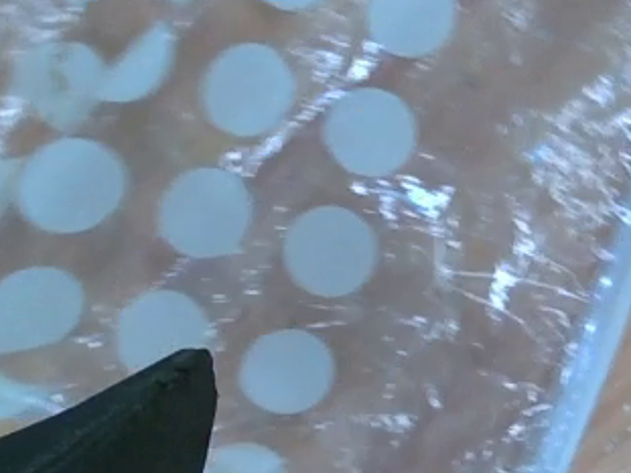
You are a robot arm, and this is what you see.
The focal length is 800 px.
What's the distance to pixel (431, 457) from the camera position (inches)? about 10.7 inches
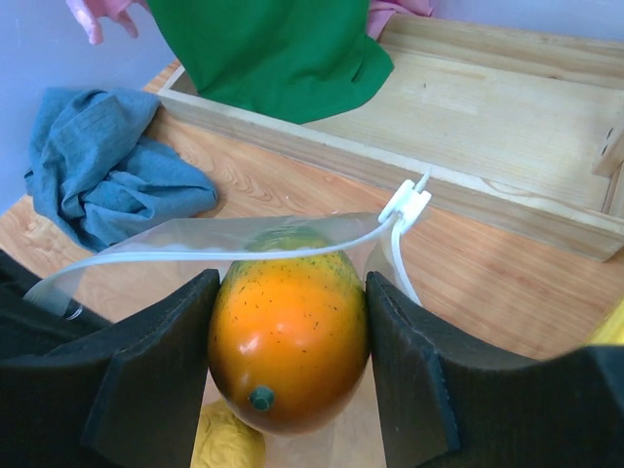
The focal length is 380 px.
What's the distance to pixel (122, 62) from the camera position (inches)? about 25.1 inches
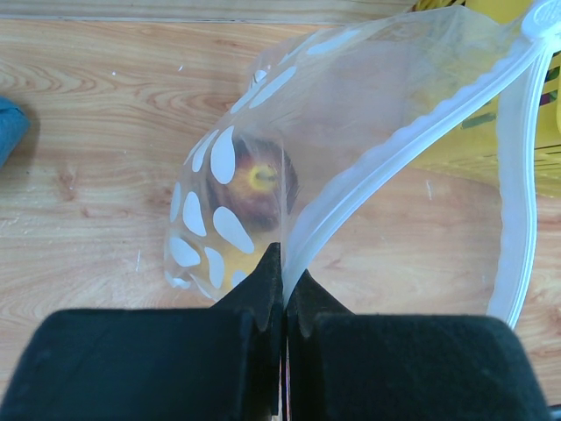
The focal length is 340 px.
What's the distance to pixel (60, 228) from the camera position (inches)? about 12.4 inches
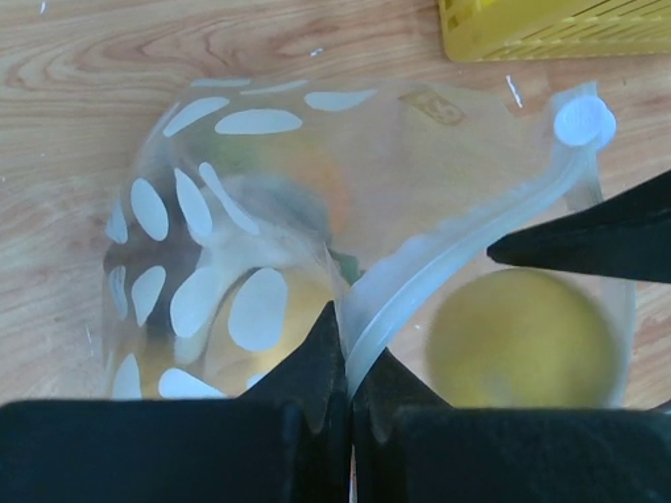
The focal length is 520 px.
What's the distance to pixel (19, 45) from the camera position (inches)? about 11.9 inches
